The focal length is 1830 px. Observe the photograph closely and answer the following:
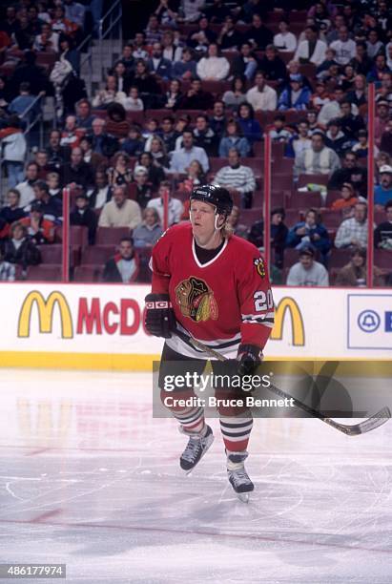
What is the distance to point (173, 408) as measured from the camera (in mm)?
8662

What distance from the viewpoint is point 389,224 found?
50.0 ft

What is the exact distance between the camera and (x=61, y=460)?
970cm

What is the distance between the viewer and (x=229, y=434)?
8.26 metres

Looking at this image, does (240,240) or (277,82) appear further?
(277,82)

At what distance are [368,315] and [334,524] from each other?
7.96 metres

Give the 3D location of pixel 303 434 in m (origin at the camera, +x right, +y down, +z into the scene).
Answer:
(0.66, 0.87, 11.18)

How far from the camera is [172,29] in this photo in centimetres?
2229

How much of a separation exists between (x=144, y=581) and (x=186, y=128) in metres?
12.0

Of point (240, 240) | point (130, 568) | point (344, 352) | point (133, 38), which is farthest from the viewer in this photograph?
point (133, 38)

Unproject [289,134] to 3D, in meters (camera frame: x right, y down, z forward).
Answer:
(0.90, -1.53, 17.75)

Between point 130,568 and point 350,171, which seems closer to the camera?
point 130,568

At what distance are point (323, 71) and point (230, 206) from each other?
12.1 m

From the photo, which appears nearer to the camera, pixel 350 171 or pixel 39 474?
pixel 39 474

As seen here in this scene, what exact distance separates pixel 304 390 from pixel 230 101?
18.7 ft

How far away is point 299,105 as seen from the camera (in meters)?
19.4

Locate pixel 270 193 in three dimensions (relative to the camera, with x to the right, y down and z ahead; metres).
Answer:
(0.65, -0.86, 15.91)

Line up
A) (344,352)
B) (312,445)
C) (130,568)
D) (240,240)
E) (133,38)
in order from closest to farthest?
1. (130,568)
2. (240,240)
3. (312,445)
4. (344,352)
5. (133,38)

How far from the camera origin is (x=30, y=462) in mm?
9607

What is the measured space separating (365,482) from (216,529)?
1.74m

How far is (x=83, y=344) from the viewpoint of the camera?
16032 millimetres

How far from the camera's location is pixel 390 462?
32.0 feet

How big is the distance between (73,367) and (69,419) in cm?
406
